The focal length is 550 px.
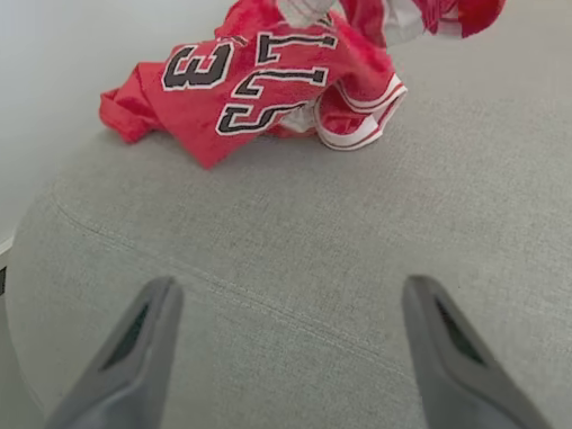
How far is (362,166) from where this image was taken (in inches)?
17.52

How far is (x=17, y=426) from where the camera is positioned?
1.928 feet

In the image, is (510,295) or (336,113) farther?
(336,113)

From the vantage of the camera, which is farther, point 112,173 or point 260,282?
point 112,173

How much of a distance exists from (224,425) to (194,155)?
0.201 metres

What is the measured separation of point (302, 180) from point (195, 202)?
0.274 ft

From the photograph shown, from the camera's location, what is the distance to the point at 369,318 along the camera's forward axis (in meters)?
0.354

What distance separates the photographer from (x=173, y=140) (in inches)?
17.62

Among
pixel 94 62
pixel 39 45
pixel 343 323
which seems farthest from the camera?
pixel 94 62

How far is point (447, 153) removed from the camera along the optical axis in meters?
0.477

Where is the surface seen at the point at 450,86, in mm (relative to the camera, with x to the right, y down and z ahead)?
(171, -133, 582)

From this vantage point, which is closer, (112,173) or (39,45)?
(112,173)

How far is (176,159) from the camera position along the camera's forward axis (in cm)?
43.1

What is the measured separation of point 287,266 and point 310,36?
166 mm

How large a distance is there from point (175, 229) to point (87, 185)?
3.32 inches

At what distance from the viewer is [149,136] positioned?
1.487 ft

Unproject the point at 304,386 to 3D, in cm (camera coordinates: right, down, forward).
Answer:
(1.2, 11.2, 34.9)

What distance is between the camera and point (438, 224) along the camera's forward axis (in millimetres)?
408

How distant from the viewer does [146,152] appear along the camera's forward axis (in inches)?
17.22

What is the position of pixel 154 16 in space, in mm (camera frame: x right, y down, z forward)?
(-197, -298, 842)

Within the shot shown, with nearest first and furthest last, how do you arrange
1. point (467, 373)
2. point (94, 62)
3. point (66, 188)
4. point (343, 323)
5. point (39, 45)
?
point (467, 373)
point (343, 323)
point (66, 188)
point (39, 45)
point (94, 62)

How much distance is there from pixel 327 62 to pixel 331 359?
0.202m

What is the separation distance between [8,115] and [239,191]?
392mm
